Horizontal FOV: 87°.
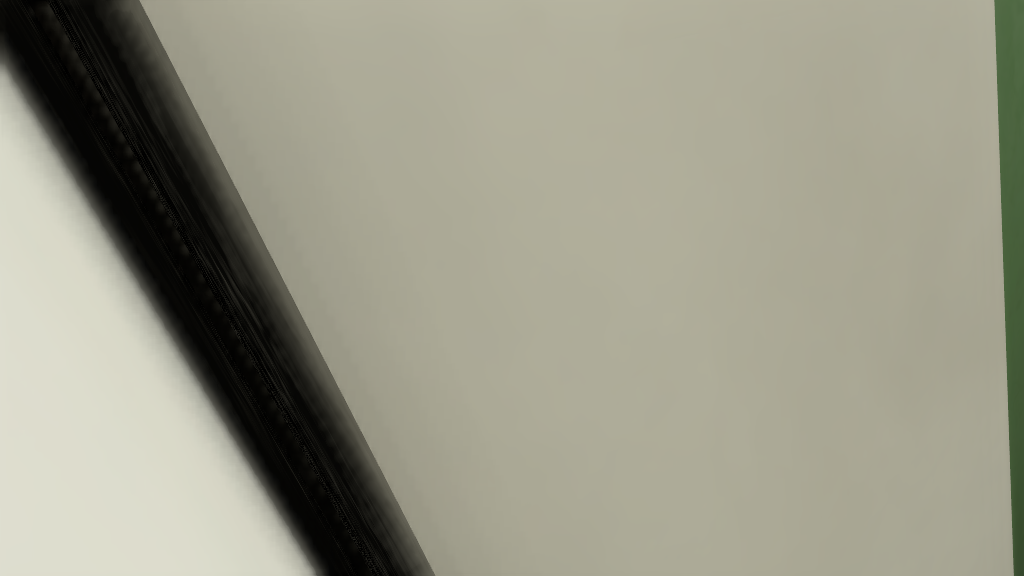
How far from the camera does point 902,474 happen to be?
25.3 centimetres

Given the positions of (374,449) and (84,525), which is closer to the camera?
(84,525)

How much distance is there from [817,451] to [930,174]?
13.1 centimetres

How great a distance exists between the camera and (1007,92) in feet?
1.75

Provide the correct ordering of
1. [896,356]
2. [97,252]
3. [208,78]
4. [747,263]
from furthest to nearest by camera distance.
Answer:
[896,356] > [747,263] > [208,78] > [97,252]

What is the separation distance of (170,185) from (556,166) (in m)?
0.25

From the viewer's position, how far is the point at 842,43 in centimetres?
18.7

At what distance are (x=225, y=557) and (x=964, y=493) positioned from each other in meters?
0.39

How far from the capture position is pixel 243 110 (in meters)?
0.09

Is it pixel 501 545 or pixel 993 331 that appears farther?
pixel 993 331

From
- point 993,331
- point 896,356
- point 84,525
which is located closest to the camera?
point 84,525

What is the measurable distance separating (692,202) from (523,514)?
0.313 ft

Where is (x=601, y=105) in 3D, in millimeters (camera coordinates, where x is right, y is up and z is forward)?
(22, 44, 133)

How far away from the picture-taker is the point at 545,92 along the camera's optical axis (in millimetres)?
123

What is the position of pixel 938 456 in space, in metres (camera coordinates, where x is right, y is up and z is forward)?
(0.214, -0.085, 0.274)

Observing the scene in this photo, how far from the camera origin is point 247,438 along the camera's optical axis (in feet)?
0.46

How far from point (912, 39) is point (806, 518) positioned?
7.49 inches

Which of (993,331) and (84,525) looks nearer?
(84,525)

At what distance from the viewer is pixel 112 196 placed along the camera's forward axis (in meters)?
0.16

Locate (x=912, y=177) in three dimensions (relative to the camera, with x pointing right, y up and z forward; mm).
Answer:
(166, 46, 226)

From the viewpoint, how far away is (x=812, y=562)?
0.21 metres

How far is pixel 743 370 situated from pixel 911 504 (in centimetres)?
16.5

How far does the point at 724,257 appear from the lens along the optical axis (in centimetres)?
16.5
